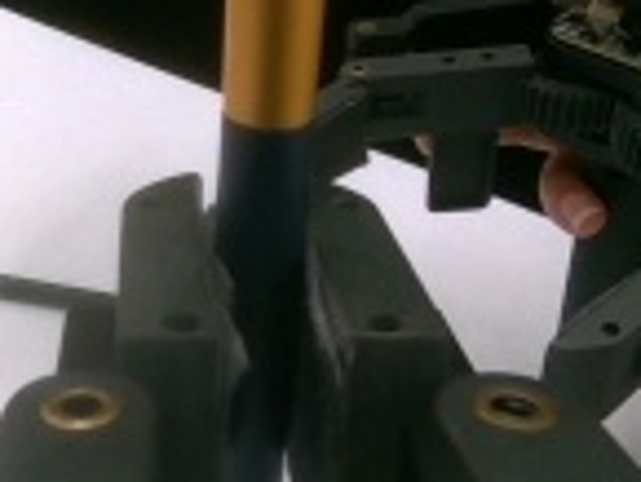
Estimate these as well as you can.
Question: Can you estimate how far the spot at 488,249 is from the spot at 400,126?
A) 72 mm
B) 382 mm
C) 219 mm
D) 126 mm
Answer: C

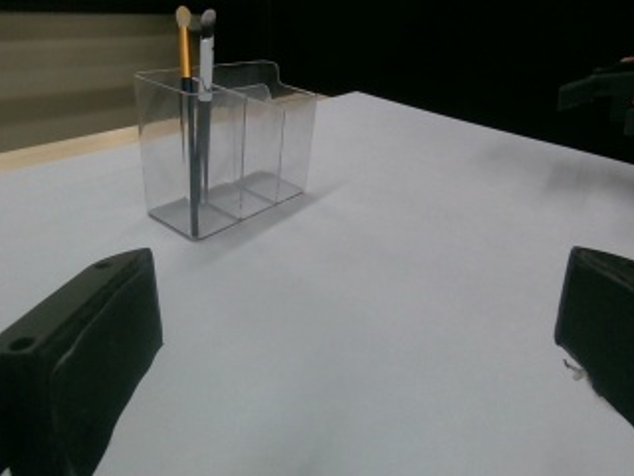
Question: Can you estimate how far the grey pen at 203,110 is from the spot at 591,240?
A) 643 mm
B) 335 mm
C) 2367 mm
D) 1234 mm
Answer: B

